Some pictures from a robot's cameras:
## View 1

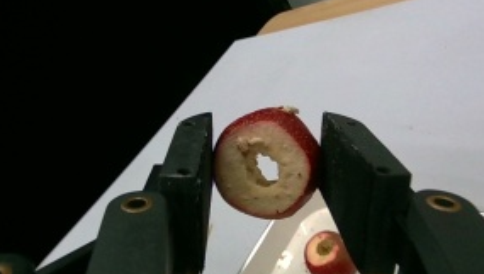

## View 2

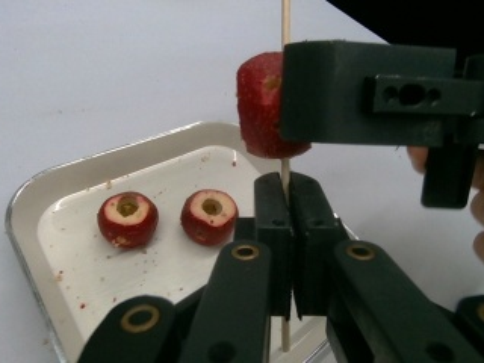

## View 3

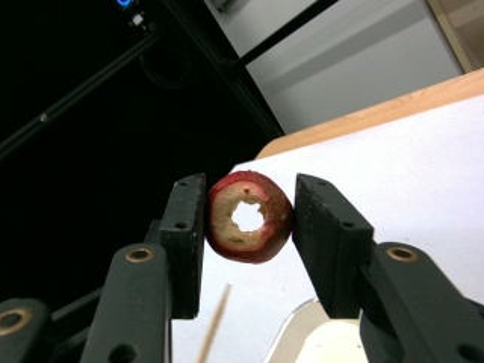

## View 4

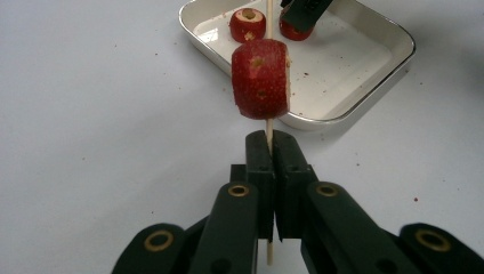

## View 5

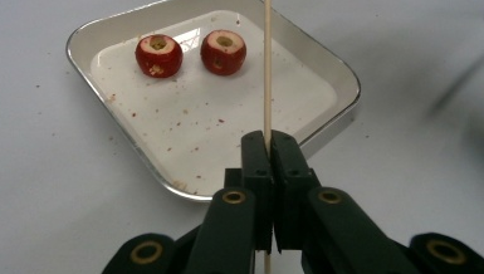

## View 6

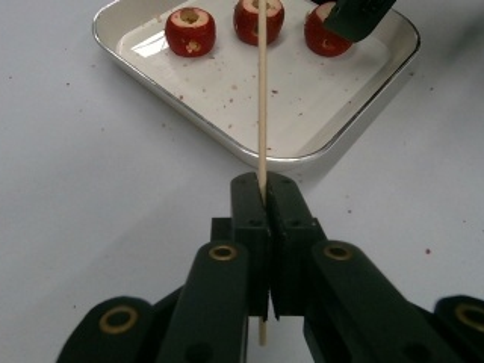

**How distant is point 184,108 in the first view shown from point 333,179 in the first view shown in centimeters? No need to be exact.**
~49 cm.

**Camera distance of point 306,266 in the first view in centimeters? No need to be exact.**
~21 cm.

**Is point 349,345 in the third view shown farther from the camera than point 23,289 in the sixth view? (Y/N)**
Y.

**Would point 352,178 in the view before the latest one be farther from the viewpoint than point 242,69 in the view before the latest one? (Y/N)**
N.

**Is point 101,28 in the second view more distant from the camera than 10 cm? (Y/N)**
Y.

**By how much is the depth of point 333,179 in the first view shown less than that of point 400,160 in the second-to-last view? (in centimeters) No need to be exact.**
9 cm.

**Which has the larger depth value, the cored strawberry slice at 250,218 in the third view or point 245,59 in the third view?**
Point 245,59 in the third view.

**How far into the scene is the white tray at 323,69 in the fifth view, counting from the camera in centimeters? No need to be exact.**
~20 cm.

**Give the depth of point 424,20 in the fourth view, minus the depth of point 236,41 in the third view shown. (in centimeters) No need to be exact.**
-149 cm.

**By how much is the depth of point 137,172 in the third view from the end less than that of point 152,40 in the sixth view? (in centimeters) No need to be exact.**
6 cm.

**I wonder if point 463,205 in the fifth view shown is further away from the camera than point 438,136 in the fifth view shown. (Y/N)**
N.

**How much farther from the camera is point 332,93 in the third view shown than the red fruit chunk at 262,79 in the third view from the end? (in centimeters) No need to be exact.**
159 cm.

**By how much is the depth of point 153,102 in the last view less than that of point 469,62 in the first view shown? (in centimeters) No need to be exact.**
9 cm.

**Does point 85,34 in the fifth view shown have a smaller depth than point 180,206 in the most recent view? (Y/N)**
N.

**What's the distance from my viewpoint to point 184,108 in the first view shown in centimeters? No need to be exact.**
~57 cm.

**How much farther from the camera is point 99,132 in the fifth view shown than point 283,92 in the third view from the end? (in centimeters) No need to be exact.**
8 cm.

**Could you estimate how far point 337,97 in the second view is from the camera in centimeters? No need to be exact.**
~8 cm.

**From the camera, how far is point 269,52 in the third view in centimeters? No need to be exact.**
~172 cm.

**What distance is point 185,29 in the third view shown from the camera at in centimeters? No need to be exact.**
~133 cm.

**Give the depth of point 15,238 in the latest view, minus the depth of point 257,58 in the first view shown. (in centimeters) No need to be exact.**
-40 cm.

